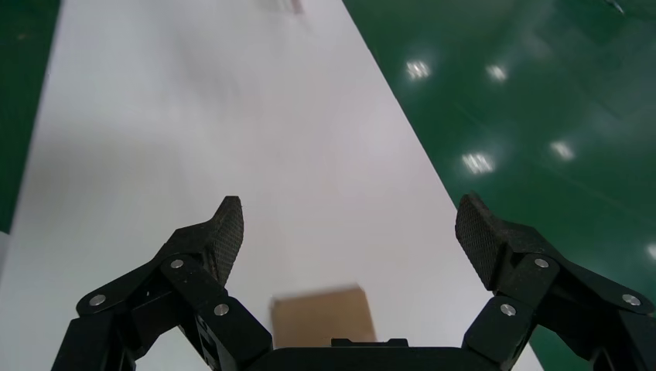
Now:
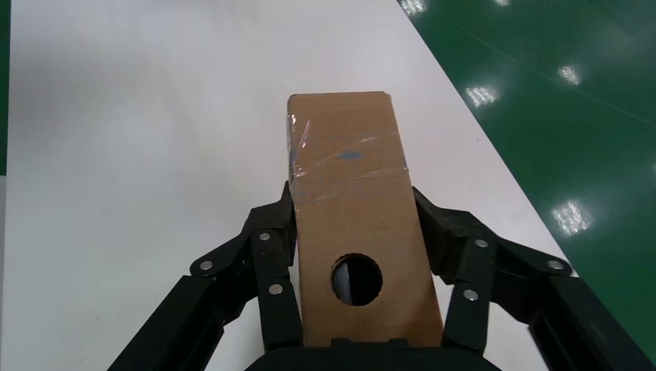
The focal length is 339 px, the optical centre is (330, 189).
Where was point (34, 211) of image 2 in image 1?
[22, 308]
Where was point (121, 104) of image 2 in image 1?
[128, 199]
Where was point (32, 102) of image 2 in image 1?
[44, 191]
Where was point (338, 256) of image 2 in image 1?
out of view
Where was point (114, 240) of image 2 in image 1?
hidden
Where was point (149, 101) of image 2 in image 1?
[155, 198]
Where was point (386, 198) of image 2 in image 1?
out of view
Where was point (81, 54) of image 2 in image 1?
[98, 145]
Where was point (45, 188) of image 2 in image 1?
[38, 283]
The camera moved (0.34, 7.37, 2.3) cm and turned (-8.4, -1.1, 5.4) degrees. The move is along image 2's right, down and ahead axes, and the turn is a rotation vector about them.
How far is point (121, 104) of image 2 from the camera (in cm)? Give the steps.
Match in image 1: (128, 199)
Lens distortion: small
Without the rotation = (128, 199) rotated by (8.4, 1.1, -5.4) degrees = (136, 168)
Shift in y = 168 - 104 = 64 px
Pixels from centre = 168 - 189 = -21 px
Depth = (focal length * move down - pixels from centre * move ahead) / shift = (339 * 7.37 - (-21) * 2.3) / 64 = (2498.43 - (-48.3)) / 64 = 2546.73 / 64 = 39.8 cm
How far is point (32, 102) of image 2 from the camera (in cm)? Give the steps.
Match in image 1: (44, 191)
Lens distortion: small
Without the rotation = (44, 191) rotated by (8.4, 1.1, -5.4) degrees = (53, 168)
Shift in y = 168 - 102 = 66 px
Pixels from centre = 168 - 189 = -21 px
Depth = (focal length * move down - pixels from centre * move ahead) / shift = (339 * 7.37 - (-21) * 2.3) / 66 = (2498.43 - (-48.3)) / 66 = 2546.73 / 66 = 38.6 cm
